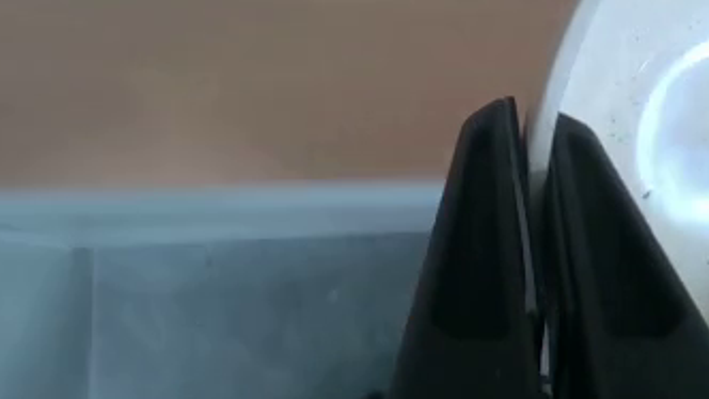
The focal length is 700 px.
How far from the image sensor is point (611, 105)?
146 millimetres

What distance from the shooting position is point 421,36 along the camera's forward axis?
20.4 centimetres

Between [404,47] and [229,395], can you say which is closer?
[404,47]

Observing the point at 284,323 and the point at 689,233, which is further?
the point at 284,323

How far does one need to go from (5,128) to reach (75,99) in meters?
0.017

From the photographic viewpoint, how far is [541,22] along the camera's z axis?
0.210 m

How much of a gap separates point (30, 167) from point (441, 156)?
0.104 metres

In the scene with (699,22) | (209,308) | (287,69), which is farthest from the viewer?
(209,308)

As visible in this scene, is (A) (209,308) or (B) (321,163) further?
(A) (209,308)

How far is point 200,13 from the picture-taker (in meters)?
0.195

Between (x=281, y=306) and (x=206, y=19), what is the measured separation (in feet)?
2.531

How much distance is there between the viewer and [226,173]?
0.189 m

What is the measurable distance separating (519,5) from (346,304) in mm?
770

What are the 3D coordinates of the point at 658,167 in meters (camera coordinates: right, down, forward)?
(0.073, -0.008, 0.157)

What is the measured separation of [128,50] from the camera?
0.627 feet

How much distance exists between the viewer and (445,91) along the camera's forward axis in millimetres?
202

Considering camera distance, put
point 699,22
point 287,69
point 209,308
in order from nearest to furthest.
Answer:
point 699,22 → point 287,69 → point 209,308

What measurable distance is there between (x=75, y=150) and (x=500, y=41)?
0.395 feet

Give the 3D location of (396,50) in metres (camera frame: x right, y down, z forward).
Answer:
(0.012, -0.044, 0.202)

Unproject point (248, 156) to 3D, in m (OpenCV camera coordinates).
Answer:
(-0.027, -0.012, 0.191)

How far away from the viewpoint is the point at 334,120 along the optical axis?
19.6 centimetres

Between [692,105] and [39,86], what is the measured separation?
16.2 cm

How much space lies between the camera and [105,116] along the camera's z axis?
0.188m
